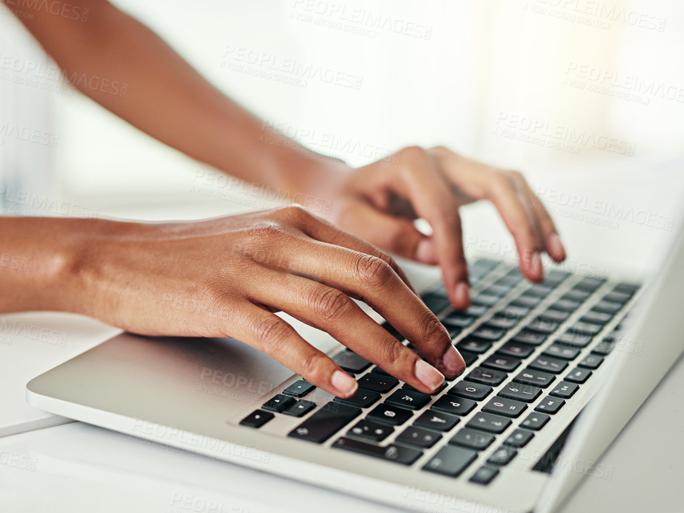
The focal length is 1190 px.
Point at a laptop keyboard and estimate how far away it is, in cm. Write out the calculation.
Location: (493, 383)
Opposite edges: (240, 424), (636, 291)
Span in pixels = sqrt((636 - 240)**2 + (424 - 291)**2) = 418 px
Actual span ~ 19.5 cm
Depth = focal length * actual span / span in pixels = 1190 * 19.5 / 418 = 55.5 cm
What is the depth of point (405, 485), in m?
0.469
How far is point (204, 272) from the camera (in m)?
0.600
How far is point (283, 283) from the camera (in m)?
0.582
